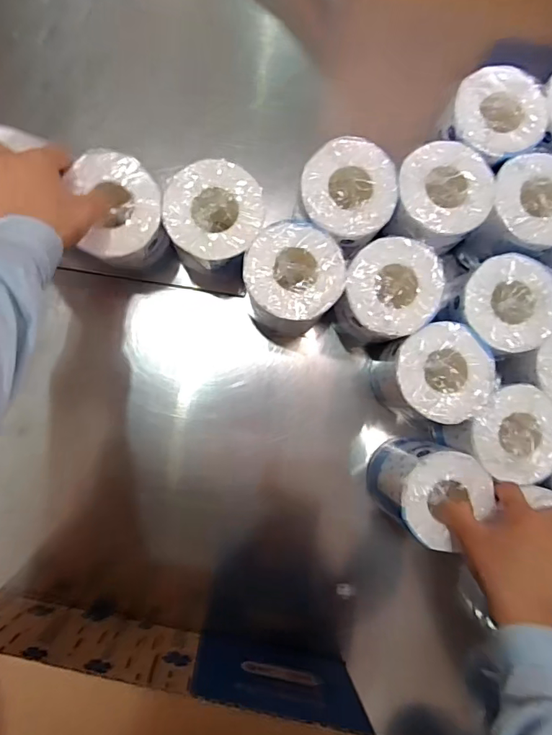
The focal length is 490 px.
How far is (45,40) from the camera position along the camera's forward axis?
591 millimetres

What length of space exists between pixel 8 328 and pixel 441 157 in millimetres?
413

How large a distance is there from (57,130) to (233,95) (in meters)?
0.243

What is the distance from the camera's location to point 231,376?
0.575 meters

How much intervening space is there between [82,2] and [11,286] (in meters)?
0.466

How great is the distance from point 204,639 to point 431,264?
46.0 centimetres

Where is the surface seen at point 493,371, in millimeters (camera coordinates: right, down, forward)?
(209, 4, 468)

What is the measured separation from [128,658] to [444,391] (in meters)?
0.395

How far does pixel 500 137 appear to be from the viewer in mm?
483

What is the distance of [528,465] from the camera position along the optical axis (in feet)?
1.527

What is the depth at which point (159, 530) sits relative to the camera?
57.0 centimetres

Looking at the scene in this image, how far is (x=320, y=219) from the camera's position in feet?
1.528

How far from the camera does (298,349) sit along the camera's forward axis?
1.885ft

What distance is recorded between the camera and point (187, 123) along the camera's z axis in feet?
2.213

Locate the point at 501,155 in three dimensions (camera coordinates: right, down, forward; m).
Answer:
(0.223, -0.210, 0.482)

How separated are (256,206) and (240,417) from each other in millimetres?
244

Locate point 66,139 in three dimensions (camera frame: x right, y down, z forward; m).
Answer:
(-0.261, -0.283, 0.605)

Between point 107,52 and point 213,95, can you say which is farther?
point 213,95

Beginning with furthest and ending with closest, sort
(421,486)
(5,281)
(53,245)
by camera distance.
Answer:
1. (421,486)
2. (53,245)
3. (5,281)

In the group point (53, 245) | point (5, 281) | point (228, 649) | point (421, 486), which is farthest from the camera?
point (228, 649)

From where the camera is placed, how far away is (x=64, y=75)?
0.593 meters

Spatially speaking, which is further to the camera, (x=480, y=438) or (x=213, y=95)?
(x=213, y=95)

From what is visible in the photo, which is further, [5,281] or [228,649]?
[228,649]
